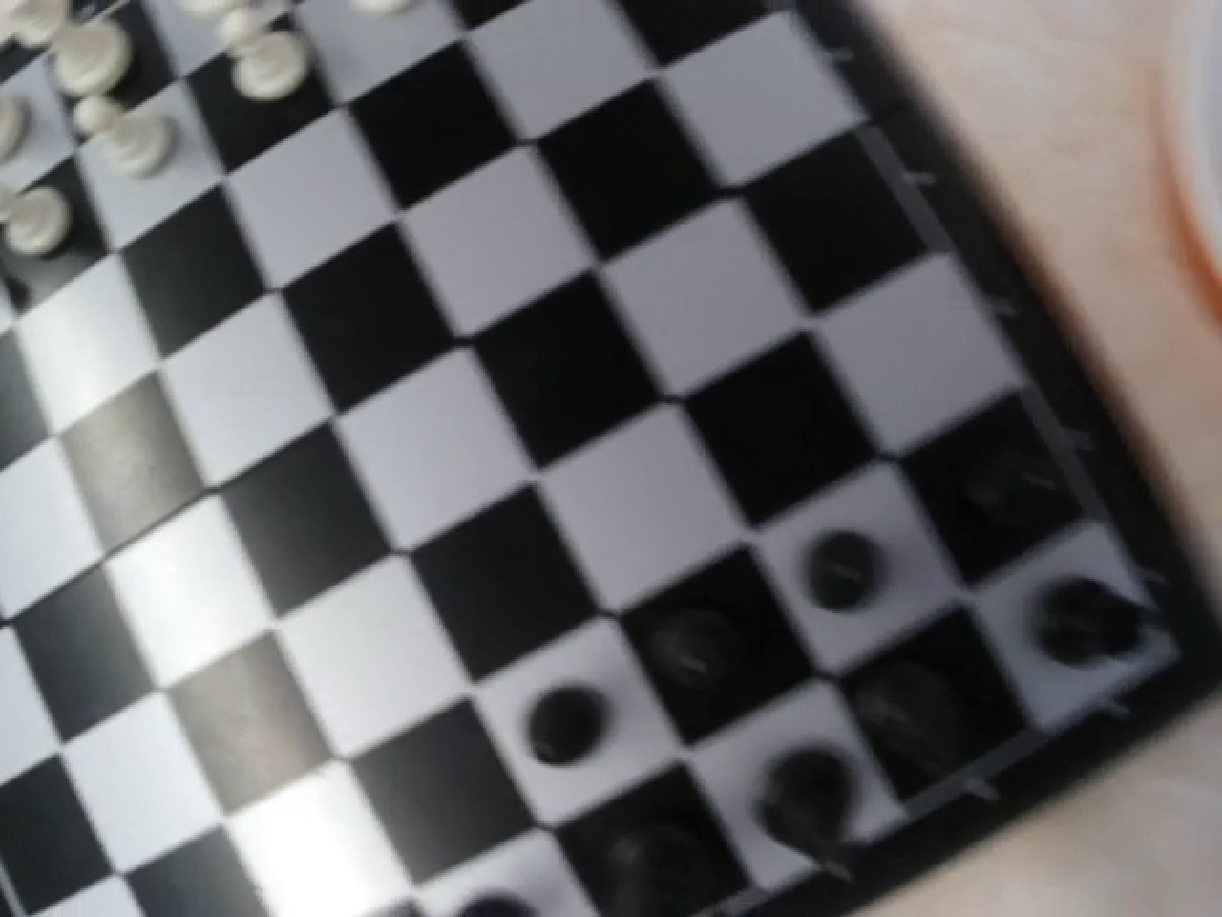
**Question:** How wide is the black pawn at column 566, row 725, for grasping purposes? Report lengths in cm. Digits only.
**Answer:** 1.5

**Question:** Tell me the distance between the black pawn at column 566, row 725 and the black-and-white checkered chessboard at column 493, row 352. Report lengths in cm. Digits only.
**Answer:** 7.6

